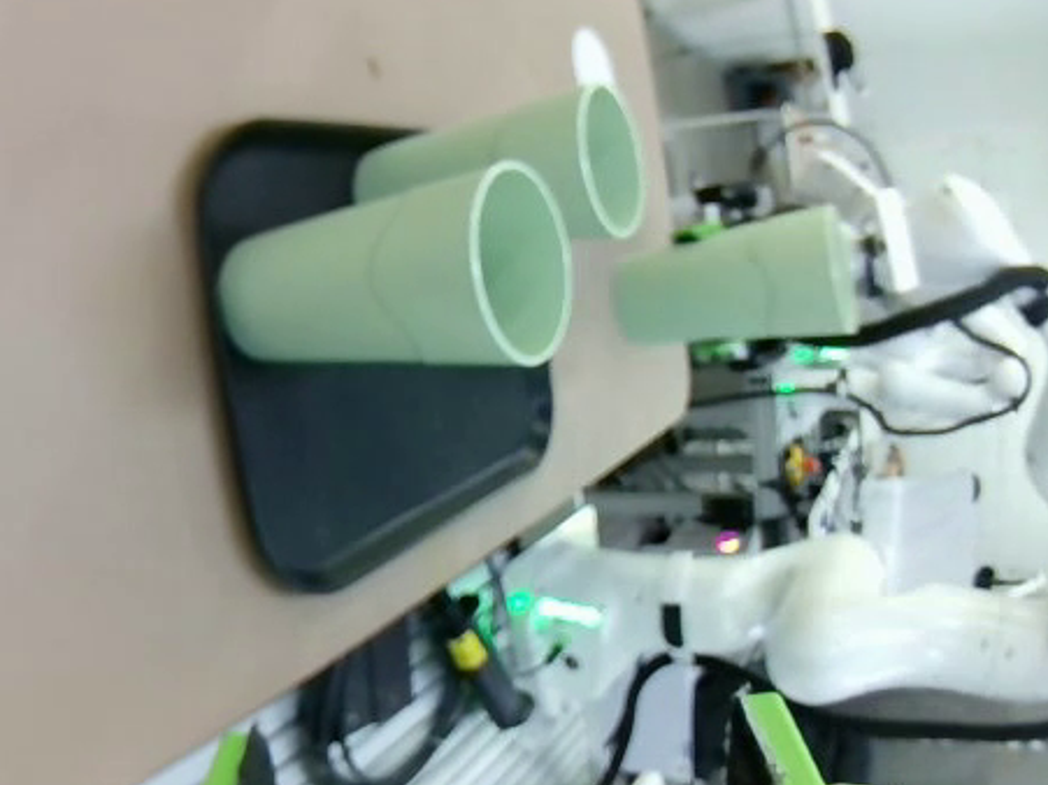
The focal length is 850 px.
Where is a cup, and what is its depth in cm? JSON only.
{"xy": [577, 138], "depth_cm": 40.2}
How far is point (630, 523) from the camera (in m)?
2.602
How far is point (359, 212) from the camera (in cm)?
36.9
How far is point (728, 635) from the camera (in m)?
0.843
